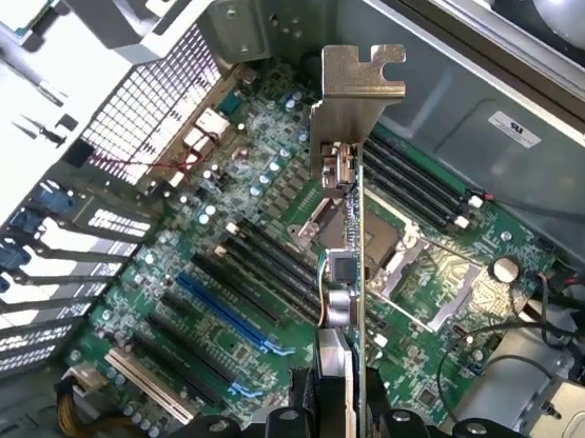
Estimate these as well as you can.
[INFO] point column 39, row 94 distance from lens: 37.6 centimeters.
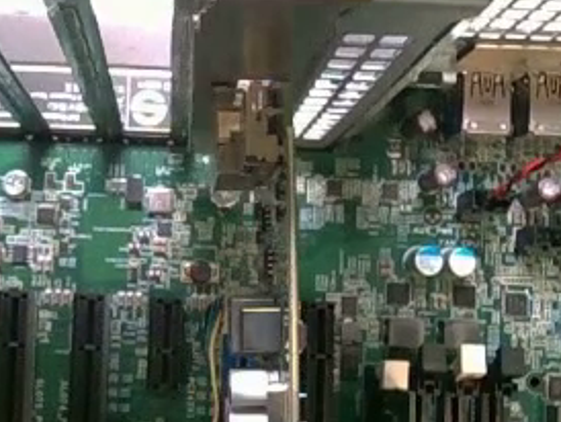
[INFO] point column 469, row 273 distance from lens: 22.7 centimeters.
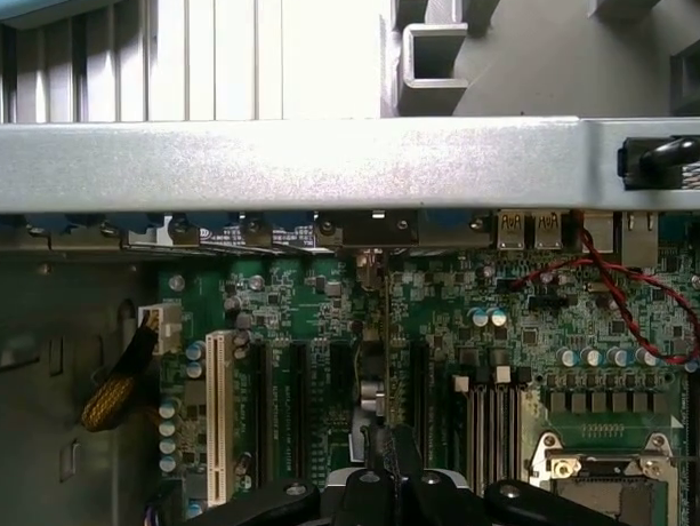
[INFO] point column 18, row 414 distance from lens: 15.1 centimeters.
